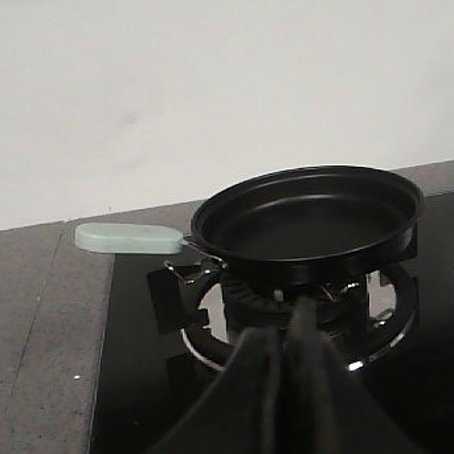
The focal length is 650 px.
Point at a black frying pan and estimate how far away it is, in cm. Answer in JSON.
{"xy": [307, 225], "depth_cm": 50.4}
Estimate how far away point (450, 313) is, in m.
0.480
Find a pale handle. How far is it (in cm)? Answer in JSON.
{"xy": [95, 237], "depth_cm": 37.6}
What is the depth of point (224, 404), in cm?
8.9
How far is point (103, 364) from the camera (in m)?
0.465
